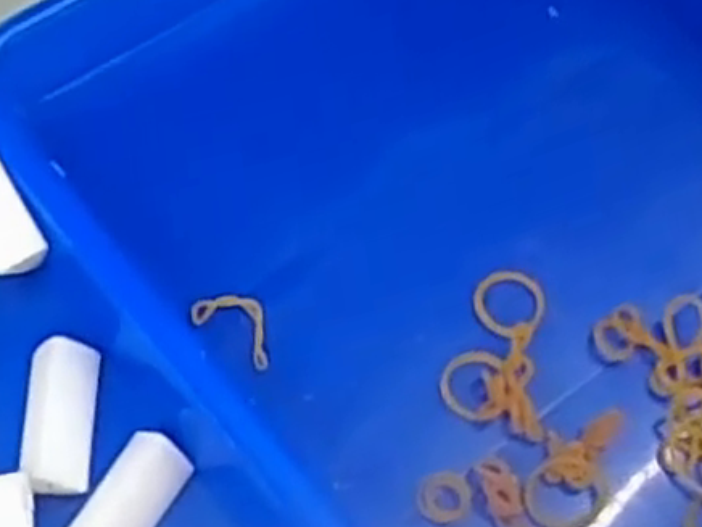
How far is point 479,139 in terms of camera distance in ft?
1.347

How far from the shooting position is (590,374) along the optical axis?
35.0cm

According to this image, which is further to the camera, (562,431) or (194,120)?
(194,120)

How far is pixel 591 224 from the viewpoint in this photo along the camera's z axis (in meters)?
0.388

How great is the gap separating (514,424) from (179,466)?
10.1cm

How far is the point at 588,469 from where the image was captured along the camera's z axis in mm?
333

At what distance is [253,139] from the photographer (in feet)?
1.341

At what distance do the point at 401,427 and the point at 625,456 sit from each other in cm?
6.6

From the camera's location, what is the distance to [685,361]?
353mm

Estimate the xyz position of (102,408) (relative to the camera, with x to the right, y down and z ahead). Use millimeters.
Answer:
(-76, 44, 336)

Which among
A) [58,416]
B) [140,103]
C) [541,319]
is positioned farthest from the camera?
[140,103]

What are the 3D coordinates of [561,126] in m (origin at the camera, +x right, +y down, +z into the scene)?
(0.073, -0.048, 0.407)

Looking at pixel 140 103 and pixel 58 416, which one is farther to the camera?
pixel 140 103

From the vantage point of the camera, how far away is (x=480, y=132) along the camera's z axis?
0.411 meters

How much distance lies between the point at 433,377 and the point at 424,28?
0.495 ft

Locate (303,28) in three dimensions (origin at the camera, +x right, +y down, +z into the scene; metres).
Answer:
(-0.018, -0.089, 0.429)

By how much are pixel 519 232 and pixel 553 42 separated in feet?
0.261

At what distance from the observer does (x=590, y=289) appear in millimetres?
368

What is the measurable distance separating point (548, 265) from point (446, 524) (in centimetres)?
9.9

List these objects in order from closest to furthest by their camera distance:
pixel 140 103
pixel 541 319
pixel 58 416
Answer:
pixel 58 416 < pixel 541 319 < pixel 140 103

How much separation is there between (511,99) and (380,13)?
6.4 cm

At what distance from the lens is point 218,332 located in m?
0.348

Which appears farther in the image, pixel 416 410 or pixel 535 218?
pixel 535 218
